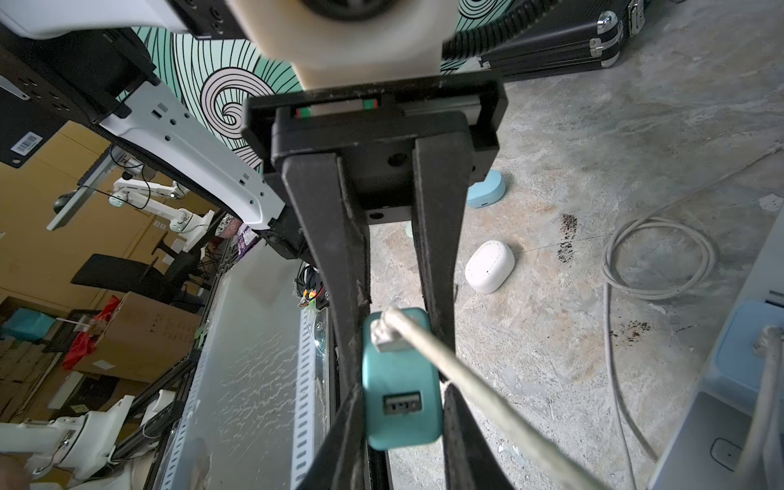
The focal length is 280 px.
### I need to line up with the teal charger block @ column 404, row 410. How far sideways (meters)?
Estimate: 0.001 metres to the right.

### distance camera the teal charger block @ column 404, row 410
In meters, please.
Approximately 0.083 metres.

